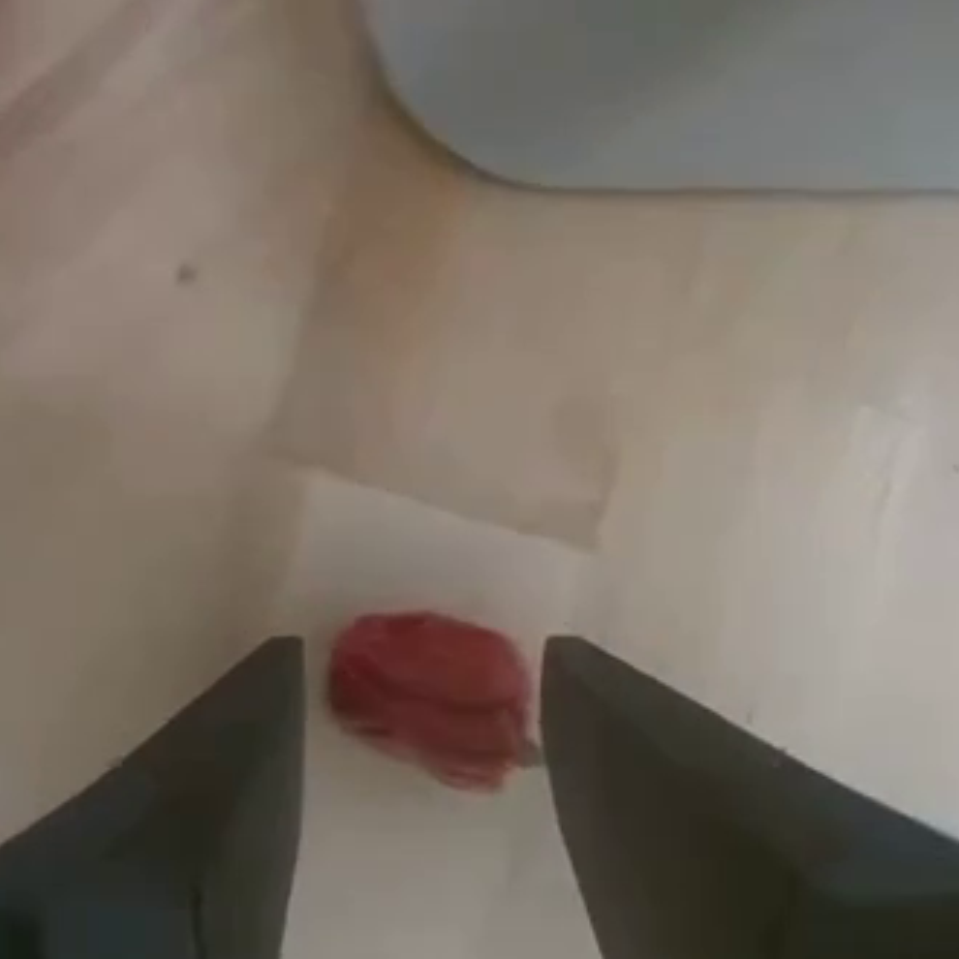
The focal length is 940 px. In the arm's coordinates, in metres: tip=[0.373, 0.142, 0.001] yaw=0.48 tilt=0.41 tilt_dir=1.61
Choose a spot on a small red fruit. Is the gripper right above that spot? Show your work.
Small red fruit: pixel (425, 698)
Going straight down, the gripper lands at: (419, 655)
Offset right in the image ≈ 0.000 m
Offset up in the image ≈ -0.006 m
Image right, in the arm's axes = (cos(yaw), sin(yaw)) = (cos(0.48), sin(0.48)) = (0.887, 0.462)
Image up, in the arm's axes = (-sin(yaw), cos(yaw)) = (-0.462, 0.887)
Move = offset right × image right + offset up × image up = 0.000 × (0.887, 0.462) + (-0.006) × (-0.462, 0.887) = (0.003, -0.005) m
Goal = tip + move = (0.373, 0.142) + (0.003, -0.005) = (0.376, 0.137) m
Length of the move = √(0.003² + (-0.005)²) = 0.006 m
Lined up (within 0.02 m)? 0.006 < 0.02, so yes
